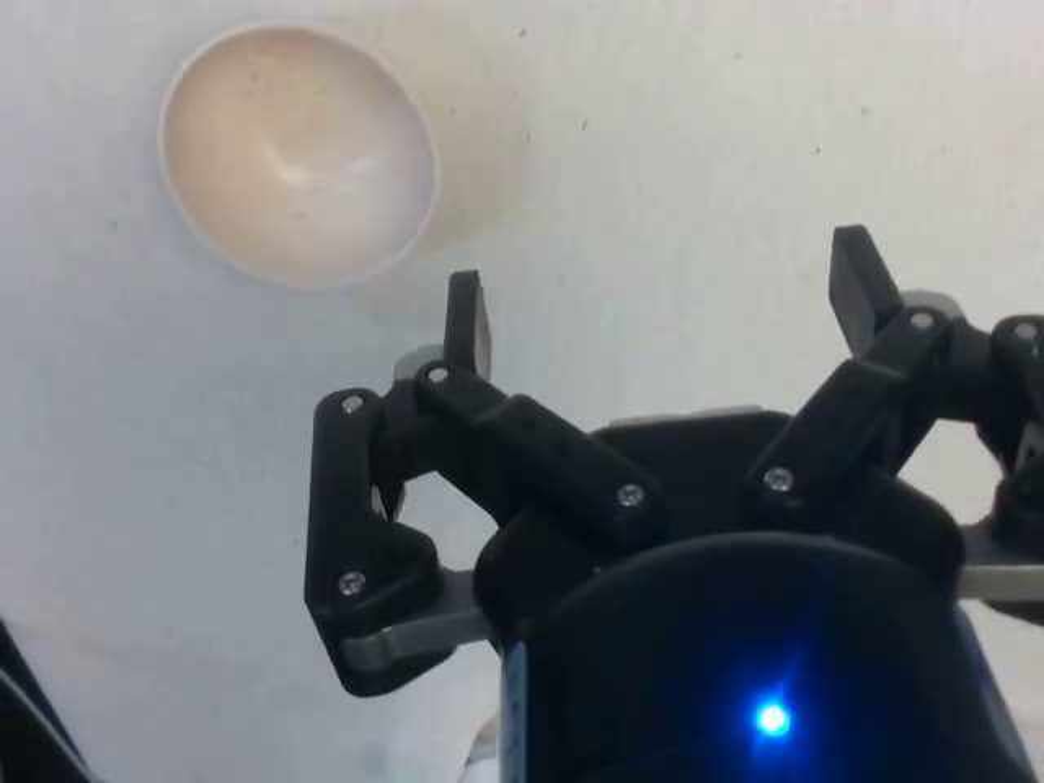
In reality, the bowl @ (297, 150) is 12 centimeters wide.
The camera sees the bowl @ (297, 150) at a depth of 48 centimeters.
